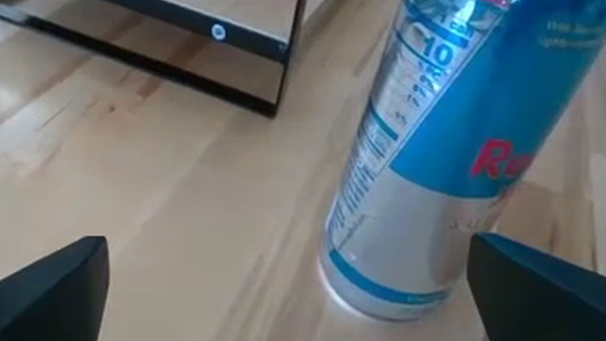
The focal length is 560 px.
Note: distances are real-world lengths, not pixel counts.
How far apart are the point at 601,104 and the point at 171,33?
273 mm

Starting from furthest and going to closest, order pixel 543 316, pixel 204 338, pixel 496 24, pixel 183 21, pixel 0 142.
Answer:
pixel 183 21
pixel 0 142
pixel 204 338
pixel 496 24
pixel 543 316

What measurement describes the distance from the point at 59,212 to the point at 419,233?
0.450ft

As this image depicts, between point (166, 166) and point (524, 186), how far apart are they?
0.577 feet

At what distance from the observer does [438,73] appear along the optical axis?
142 millimetres

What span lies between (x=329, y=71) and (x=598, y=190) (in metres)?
0.155

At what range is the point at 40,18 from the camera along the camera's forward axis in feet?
1.027

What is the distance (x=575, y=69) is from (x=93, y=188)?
0.178 metres

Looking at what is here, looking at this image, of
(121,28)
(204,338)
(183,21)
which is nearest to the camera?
(204,338)

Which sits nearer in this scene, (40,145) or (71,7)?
(40,145)

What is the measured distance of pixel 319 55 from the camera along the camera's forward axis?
347 millimetres

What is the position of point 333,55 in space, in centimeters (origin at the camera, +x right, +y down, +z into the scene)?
(1.8, -7.1, 35.1)

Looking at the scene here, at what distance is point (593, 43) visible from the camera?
135 millimetres

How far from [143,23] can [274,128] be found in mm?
118

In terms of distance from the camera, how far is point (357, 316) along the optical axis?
0.208 m

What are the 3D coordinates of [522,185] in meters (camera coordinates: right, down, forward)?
(0.108, 0.007, 0.290)

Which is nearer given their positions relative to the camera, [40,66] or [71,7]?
[40,66]

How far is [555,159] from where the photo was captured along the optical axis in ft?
1.026

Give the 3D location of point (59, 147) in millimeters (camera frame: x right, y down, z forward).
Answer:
(-109, -10, 239)

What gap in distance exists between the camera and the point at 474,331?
21.5cm

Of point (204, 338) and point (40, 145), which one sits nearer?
point (204, 338)

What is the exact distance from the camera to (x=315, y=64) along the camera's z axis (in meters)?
0.339

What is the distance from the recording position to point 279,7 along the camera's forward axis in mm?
283
